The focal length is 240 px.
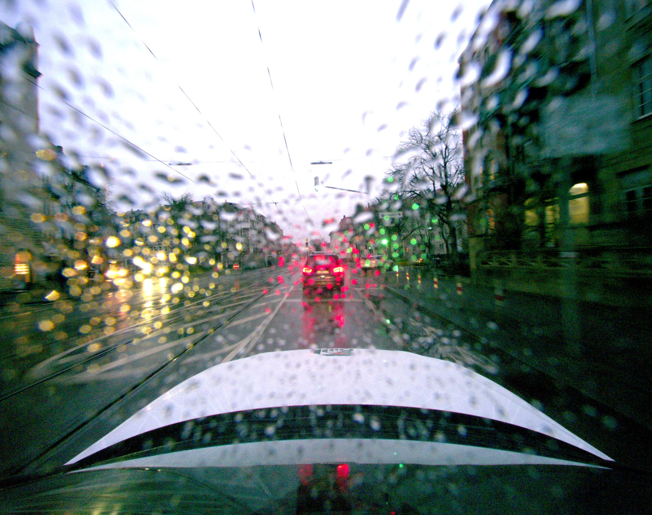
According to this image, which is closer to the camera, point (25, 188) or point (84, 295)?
point (84, 295)

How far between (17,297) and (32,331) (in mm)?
11827

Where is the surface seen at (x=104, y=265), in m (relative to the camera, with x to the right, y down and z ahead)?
(-41.38, 1.80, 44.54)

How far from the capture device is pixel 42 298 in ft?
43.7

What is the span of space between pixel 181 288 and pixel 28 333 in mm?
28277

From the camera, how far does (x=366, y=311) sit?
7059 millimetres

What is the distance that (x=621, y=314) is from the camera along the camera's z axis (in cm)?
497

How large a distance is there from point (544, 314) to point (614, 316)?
1038mm

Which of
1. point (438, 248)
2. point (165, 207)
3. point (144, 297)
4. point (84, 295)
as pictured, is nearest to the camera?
point (144, 297)

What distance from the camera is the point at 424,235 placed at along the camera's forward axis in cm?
6464

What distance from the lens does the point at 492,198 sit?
16.9 metres

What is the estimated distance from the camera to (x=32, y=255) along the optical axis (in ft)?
55.5

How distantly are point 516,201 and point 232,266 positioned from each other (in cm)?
2499

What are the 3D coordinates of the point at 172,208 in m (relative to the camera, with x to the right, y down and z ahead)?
(-22.49, -6.70, 34.67)

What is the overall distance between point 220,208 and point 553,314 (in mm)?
79818

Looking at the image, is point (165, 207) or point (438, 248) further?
point (438, 248)

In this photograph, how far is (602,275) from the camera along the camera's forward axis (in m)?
5.69

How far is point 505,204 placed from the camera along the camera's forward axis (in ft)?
51.8

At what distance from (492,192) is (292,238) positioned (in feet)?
62.8

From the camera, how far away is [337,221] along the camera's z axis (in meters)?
48.1

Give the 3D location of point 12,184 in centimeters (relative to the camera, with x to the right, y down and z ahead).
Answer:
(-2063, -458, 1582)

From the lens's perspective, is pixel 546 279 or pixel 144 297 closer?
pixel 546 279

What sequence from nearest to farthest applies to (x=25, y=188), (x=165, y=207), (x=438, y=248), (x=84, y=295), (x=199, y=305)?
(x=199, y=305) < (x=84, y=295) < (x=25, y=188) < (x=165, y=207) < (x=438, y=248)
